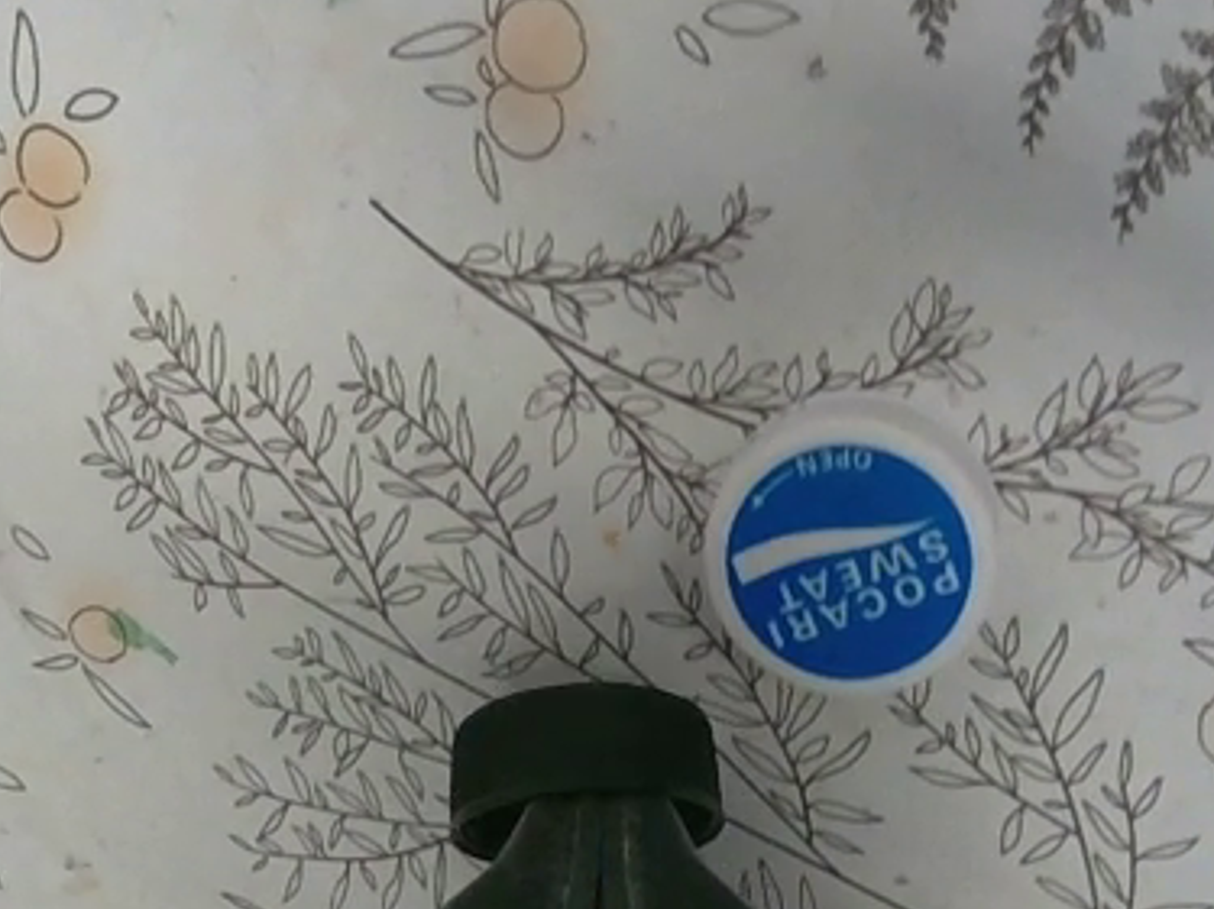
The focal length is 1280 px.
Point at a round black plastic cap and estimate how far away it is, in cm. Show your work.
Position in the image: (597, 739)
Edges: (450, 778), (712, 758)
Apparent size = sqrt((712 - 450)^2 + (778 - 758)^2) = 263 px
Actual size ≈ 2.9 cm
Depth = focal length * actual size / apparent size = 1280 * 2.9 / 263 = 14.1 cm
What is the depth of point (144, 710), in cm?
17.1
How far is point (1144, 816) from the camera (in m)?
0.144
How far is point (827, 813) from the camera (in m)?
0.153
